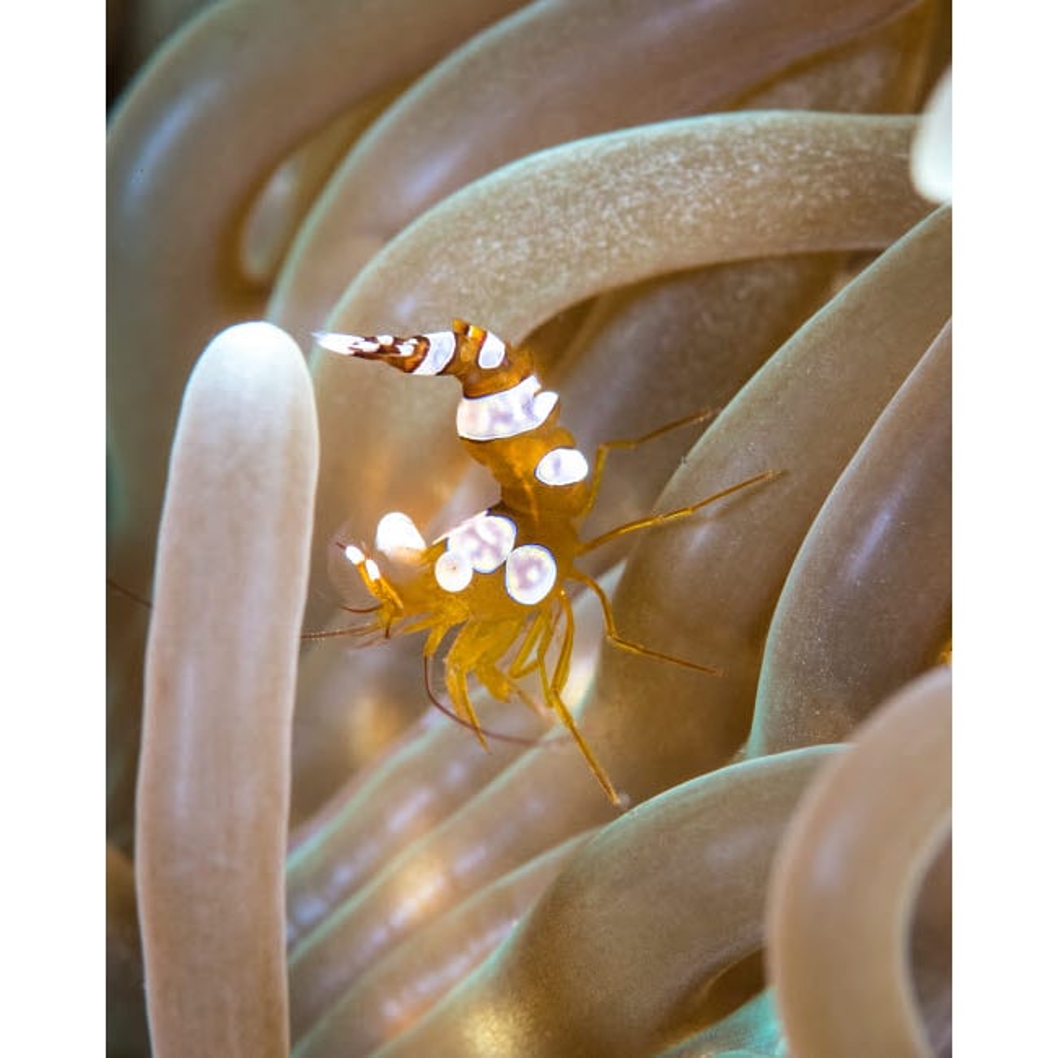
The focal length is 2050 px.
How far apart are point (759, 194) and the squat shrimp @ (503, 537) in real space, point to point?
1.2 cm
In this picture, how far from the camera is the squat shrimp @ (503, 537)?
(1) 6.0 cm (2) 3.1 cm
(1)
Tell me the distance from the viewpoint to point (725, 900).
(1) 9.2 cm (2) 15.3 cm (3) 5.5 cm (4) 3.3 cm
(3)
